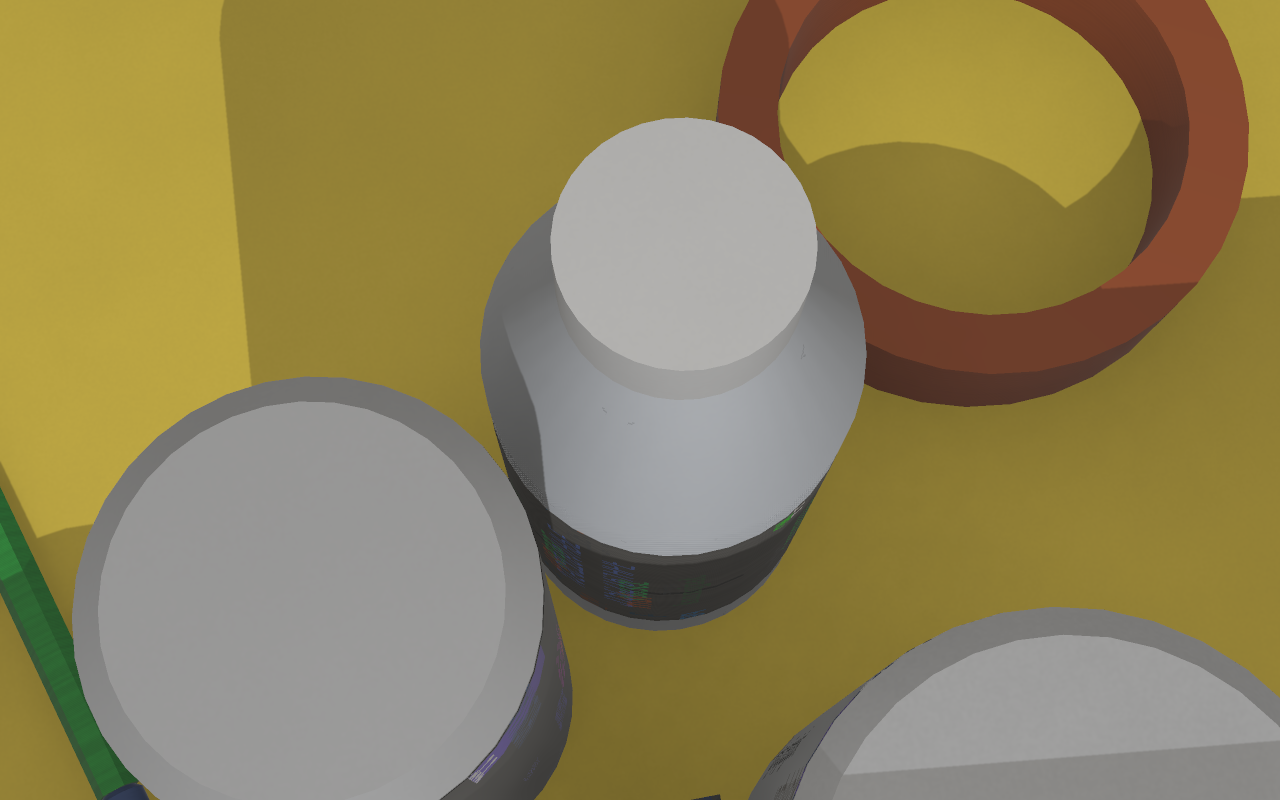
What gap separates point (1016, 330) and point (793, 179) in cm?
12.9

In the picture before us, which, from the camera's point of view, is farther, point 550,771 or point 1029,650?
point 550,771

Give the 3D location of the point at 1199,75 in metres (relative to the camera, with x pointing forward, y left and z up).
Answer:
(0.336, -0.104, 0.060)

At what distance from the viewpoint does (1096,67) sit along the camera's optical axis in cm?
36.2

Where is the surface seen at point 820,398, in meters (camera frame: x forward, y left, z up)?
(0.232, -0.023, 0.000)

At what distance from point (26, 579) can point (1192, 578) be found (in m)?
0.214

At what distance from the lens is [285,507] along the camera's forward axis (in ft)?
0.665

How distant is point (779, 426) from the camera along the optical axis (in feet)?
0.746

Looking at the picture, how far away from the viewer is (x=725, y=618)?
0.334 metres

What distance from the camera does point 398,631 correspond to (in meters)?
0.199

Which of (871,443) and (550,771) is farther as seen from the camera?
(871,443)

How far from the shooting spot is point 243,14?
14.31 inches

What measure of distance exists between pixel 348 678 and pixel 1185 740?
0.334ft

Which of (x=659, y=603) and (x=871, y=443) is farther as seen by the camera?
(x=871, y=443)

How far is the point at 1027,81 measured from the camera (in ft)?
1.186

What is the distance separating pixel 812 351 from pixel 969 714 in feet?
0.159

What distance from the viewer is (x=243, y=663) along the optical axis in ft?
0.651

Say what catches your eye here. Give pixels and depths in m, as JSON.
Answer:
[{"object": "bottle", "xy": [671, 372], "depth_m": 0.201}, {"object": "can", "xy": [321, 607], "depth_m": 0.200}]
